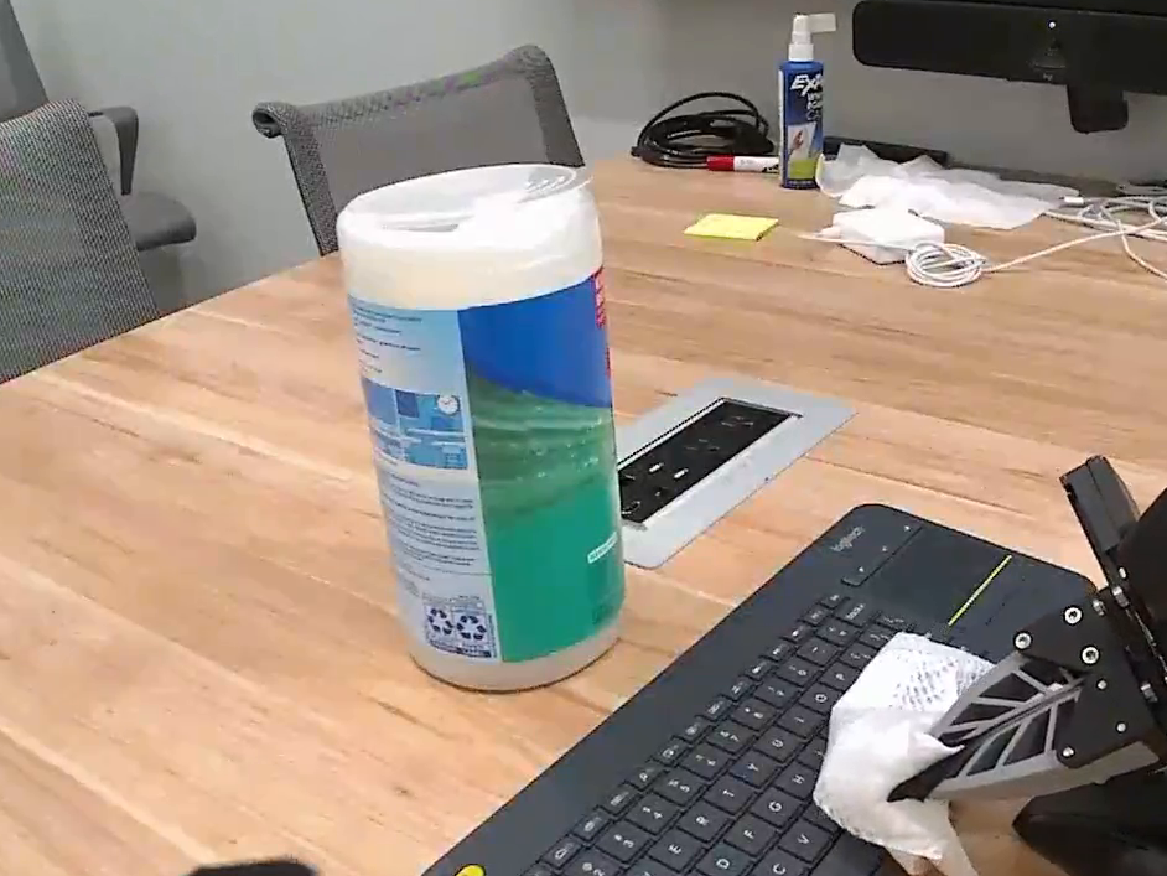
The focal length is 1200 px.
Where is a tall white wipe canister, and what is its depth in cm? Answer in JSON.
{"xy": [475, 271], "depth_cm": 45.0}
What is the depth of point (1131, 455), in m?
0.756
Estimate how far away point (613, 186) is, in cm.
139.9
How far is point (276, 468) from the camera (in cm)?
75.5
